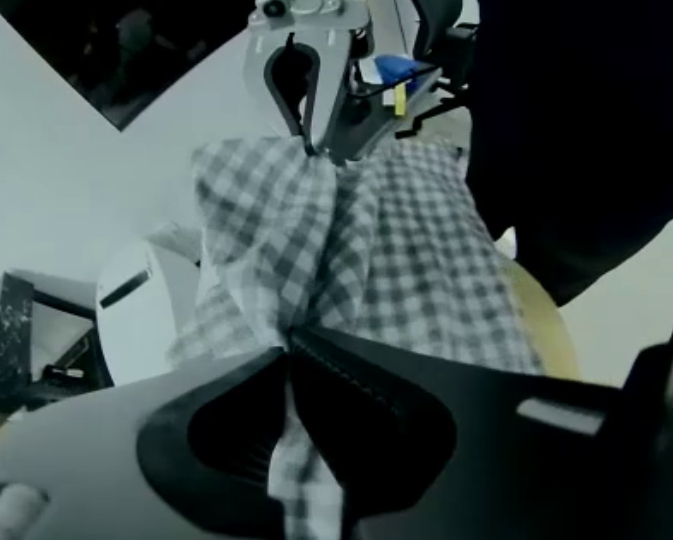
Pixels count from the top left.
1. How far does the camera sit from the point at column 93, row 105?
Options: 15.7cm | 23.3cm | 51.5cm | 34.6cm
23.3cm
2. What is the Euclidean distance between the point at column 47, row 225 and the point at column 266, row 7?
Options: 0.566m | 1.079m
1.079m
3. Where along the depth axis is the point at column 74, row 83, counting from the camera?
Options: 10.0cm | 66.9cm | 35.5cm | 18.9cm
18.9cm
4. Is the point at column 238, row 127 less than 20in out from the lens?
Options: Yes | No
No
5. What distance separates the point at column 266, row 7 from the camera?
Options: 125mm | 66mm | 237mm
125mm
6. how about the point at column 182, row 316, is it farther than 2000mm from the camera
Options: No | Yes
No
